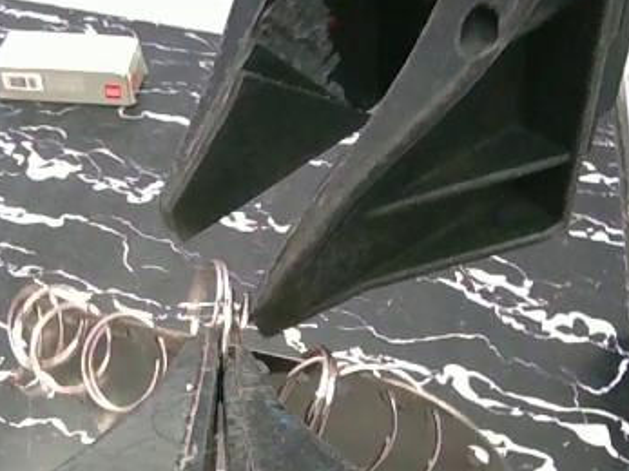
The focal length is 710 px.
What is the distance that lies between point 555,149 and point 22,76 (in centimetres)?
50.0

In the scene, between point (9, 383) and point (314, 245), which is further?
point (9, 383)

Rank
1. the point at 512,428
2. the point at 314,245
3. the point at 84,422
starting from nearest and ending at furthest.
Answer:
the point at 314,245 < the point at 84,422 < the point at 512,428

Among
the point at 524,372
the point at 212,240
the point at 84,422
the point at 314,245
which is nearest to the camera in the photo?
the point at 314,245

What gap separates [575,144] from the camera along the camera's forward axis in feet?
0.539

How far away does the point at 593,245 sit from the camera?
512 millimetres

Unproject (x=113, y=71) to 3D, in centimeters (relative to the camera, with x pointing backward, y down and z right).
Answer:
(-55.9, -13.1, -16.0)

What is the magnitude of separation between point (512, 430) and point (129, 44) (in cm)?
41.7

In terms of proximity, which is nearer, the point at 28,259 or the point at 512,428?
the point at 512,428

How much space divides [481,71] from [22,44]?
52.7 centimetres

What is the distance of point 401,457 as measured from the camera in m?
0.373

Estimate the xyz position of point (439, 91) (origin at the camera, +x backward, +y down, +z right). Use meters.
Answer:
(-0.142, -0.028, 0.024)

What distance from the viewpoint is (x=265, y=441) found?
91mm

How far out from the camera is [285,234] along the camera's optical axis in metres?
0.488

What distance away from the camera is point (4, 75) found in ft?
1.830

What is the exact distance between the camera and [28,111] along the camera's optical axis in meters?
0.564

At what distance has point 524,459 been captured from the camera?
1.255 ft

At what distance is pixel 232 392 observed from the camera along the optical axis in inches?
4.44

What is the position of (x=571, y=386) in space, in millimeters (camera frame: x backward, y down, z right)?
(-421, 87, 146)

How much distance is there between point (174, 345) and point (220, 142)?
0.248m

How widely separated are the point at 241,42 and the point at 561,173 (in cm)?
8.2

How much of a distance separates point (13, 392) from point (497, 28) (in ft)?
1.098

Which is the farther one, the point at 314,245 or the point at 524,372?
the point at 524,372
